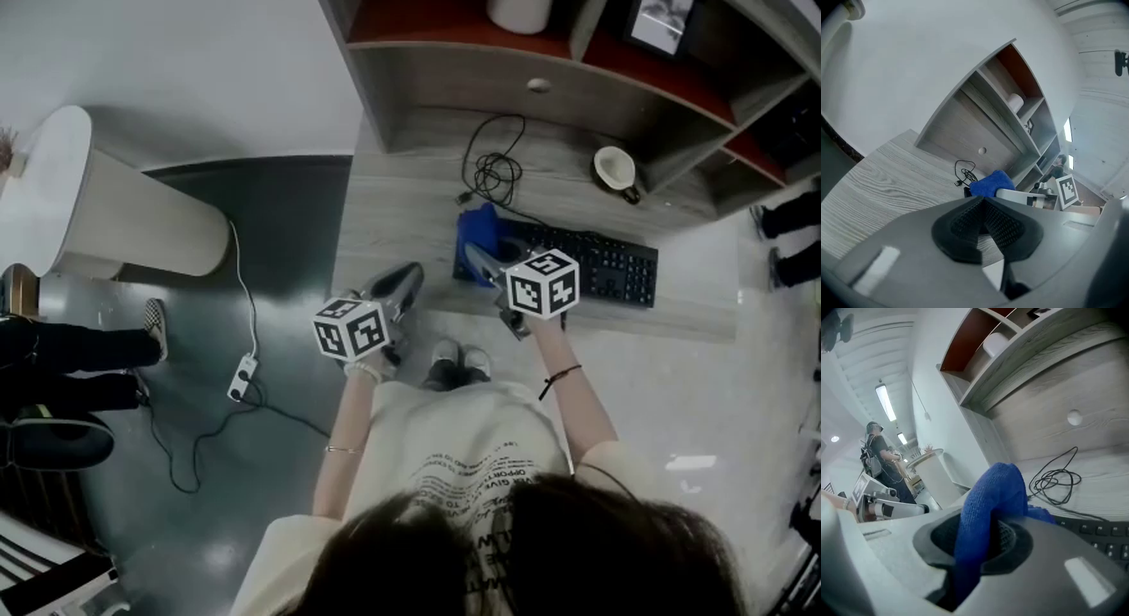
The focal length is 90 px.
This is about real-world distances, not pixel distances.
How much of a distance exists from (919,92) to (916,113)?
3.91 inches

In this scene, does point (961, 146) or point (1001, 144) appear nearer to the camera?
point (961, 146)

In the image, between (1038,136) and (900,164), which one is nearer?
(900,164)

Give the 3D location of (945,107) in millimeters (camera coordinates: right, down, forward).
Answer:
(-139, -210, 384)

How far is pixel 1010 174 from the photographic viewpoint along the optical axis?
0.654m

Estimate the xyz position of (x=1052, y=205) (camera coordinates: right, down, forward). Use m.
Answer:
(0.152, 0.104, 0.129)

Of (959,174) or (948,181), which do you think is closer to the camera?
(948,181)

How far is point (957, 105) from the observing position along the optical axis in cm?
39.5

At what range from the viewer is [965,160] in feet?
1.755

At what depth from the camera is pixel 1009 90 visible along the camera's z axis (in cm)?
42.3

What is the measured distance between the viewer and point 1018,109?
383mm

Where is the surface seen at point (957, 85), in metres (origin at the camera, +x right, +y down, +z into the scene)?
(-0.060, -0.219, 0.247)

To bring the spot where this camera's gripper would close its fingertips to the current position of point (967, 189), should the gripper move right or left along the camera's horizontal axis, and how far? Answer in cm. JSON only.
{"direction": "left", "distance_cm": 3.9}

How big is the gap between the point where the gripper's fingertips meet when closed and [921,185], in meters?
0.160

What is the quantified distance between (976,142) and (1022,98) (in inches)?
15.47

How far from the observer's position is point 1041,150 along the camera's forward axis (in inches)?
21.42

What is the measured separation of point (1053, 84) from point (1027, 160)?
2.404 ft

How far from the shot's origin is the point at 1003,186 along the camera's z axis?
0.190 metres

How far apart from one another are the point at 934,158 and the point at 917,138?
0.093m

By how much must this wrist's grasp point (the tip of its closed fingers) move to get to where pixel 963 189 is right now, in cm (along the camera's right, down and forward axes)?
(-5.6, 6.2, 17.7)

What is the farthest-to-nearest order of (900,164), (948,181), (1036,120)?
1. (1036,120)
2. (948,181)
3. (900,164)

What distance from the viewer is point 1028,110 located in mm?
393

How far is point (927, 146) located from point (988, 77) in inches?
17.21

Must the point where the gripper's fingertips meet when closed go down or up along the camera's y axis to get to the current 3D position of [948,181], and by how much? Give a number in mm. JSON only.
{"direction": "down", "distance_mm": 33}

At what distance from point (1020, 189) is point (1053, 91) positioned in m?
0.952

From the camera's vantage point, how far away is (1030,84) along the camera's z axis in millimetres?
342

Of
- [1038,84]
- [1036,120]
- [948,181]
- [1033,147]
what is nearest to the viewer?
[948,181]
